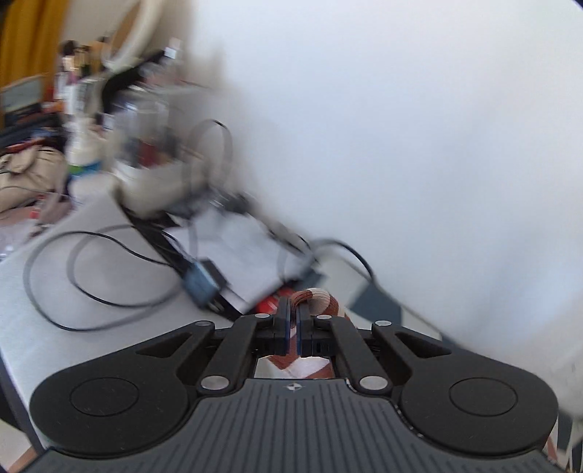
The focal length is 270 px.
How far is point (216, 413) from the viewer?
0.159ft

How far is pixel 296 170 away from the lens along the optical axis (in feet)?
1.60

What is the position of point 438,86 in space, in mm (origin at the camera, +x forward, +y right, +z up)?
(299, 205, 216)

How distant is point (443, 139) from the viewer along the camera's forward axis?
33.3cm

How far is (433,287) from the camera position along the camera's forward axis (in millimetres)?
444

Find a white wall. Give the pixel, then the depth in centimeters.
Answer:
(401, 145), 37.3 centimeters

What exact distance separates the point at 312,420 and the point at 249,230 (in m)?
0.44

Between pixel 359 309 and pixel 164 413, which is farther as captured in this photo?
pixel 359 309

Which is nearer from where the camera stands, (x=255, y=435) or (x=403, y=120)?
(x=255, y=435)

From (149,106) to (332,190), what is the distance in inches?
14.93

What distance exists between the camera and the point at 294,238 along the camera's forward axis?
1.621ft

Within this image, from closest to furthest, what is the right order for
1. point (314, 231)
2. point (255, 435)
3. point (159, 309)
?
point (255, 435) < point (159, 309) < point (314, 231)

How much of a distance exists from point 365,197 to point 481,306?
0.986 ft

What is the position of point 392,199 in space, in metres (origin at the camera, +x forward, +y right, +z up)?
(0.421, 0.162, 0.064)

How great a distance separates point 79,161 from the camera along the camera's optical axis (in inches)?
16.97

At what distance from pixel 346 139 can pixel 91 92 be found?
2.167ft

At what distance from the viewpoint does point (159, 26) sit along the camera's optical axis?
458mm

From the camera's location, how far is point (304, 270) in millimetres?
439
